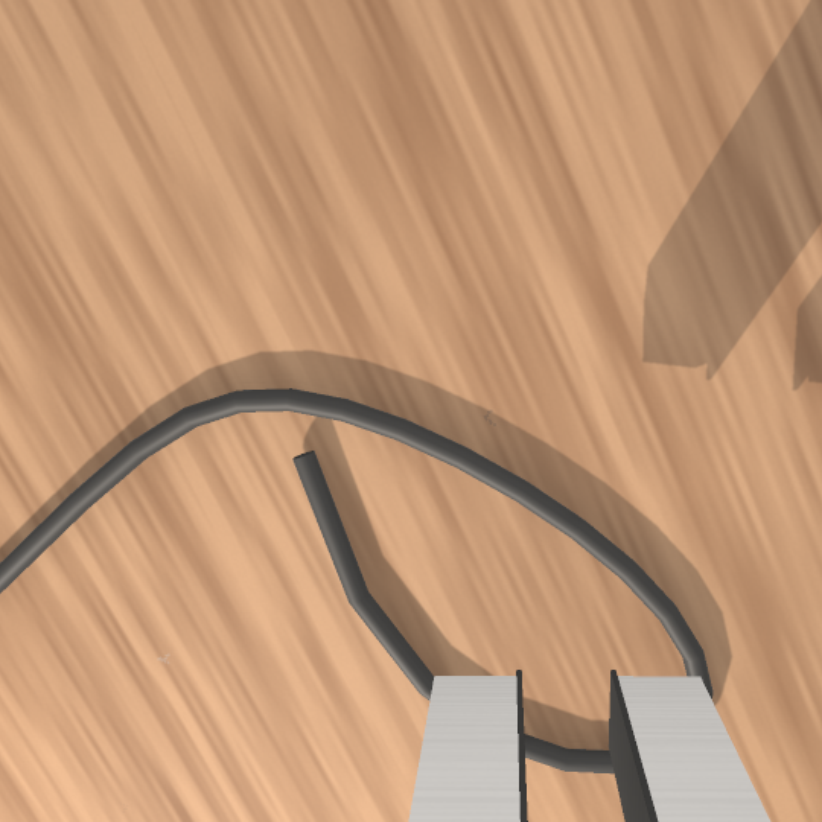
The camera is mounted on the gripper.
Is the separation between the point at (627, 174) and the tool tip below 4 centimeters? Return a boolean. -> False
